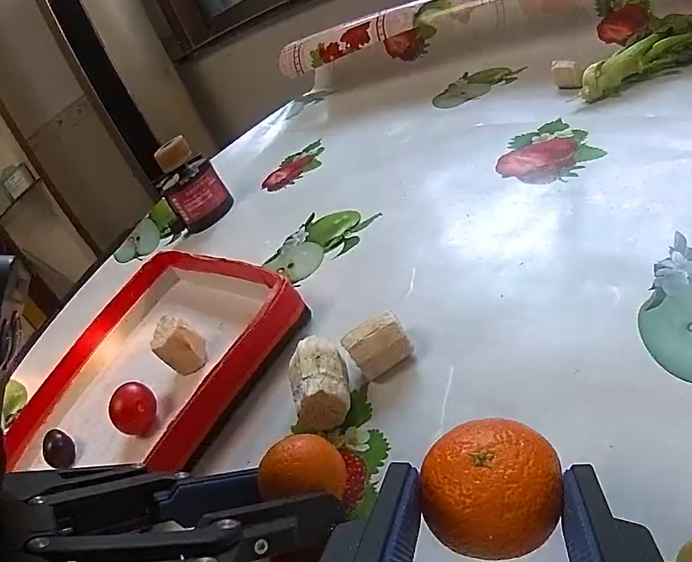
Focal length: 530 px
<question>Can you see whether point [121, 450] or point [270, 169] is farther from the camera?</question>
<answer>point [270, 169]</answer>
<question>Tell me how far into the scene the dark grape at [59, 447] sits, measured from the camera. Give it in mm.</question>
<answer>317</answer>
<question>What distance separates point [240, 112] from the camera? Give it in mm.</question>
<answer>2099</answer>
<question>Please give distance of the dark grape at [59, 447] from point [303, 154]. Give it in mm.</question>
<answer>364</answer>
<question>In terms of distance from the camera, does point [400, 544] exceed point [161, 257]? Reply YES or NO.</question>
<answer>NO.</answer>
